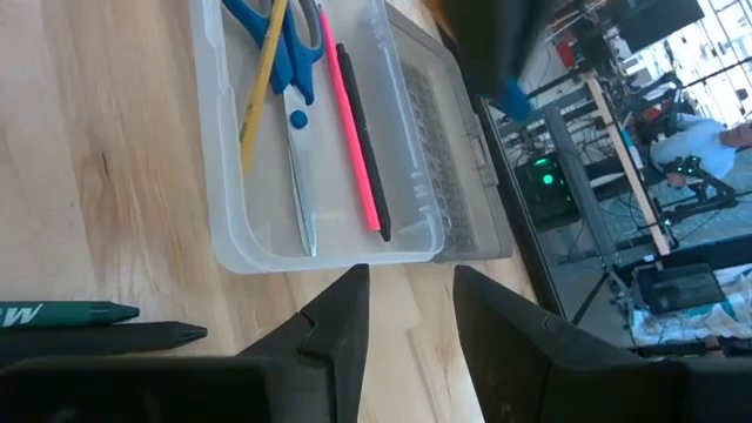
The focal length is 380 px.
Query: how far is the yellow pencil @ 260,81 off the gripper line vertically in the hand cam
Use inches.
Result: 2.0 in up
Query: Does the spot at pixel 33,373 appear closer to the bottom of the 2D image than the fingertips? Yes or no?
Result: yes
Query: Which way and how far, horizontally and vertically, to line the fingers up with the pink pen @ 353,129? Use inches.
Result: 1.1 in to the left; 0.8 in up
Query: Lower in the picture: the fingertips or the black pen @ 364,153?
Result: the fingertips
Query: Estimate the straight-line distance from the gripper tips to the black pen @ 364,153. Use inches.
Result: ~6.0 in
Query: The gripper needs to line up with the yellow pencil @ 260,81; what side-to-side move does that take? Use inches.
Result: 2.8 in to the left
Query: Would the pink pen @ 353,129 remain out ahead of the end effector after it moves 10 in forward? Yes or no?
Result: no
